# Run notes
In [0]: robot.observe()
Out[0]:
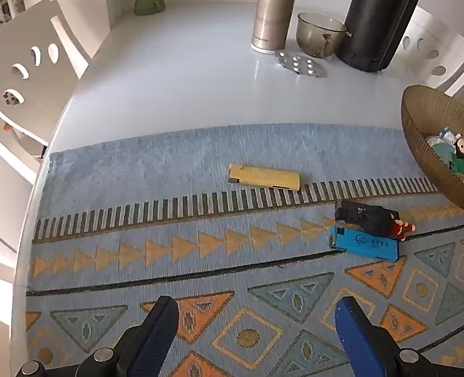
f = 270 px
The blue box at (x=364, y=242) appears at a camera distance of 9.9 inches.
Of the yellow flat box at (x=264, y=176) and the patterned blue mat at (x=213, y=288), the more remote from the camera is the yellow flat box.
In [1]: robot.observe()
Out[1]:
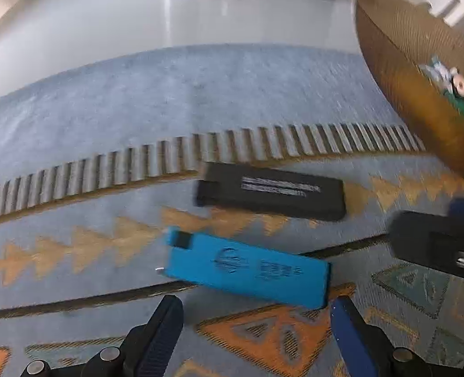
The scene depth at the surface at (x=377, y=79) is 7.0 inches.
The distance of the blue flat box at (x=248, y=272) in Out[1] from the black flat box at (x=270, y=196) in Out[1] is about 1.6 inches.
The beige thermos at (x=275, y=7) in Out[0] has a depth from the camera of 16.7 inches.
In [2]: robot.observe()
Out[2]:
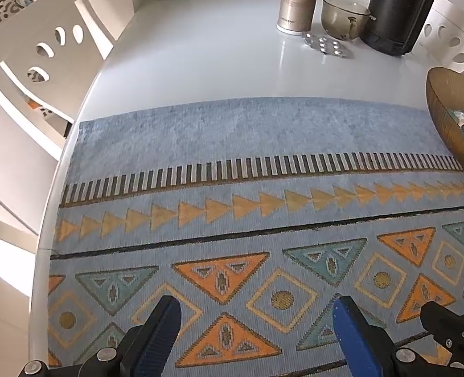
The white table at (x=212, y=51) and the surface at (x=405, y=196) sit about 14.8 inches from each other.
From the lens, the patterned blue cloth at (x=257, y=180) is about 11.0 inches away.
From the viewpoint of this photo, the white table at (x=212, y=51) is 17.1 inches away.
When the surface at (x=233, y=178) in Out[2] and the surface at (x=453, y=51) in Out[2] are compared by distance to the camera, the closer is the surface at (x=233, y=178) in Out[2].
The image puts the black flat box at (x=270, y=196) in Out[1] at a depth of 5.5 inches.
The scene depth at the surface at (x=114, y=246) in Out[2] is 9.4 inches.
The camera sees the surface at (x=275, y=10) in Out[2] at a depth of 22.6 inches.
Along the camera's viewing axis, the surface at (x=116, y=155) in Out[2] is 11.8 inches out.
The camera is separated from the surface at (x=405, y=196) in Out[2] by 10.6 inches.
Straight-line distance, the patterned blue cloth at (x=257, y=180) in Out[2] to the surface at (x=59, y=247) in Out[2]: 8.5 inches.
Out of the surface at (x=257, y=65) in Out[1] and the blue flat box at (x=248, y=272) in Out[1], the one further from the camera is the surface at (x=257, y=65) in Out[1].
